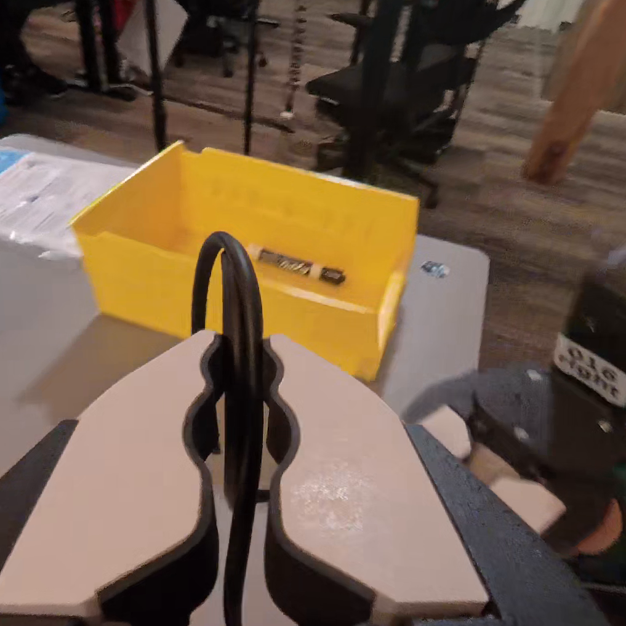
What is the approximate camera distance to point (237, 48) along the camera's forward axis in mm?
4244

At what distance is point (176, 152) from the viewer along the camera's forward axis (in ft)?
1.885

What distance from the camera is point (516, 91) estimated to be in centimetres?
417.8

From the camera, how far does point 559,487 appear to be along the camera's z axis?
0.778 feet

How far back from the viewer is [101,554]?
6.2cm

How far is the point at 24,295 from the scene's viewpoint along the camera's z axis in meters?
0.488
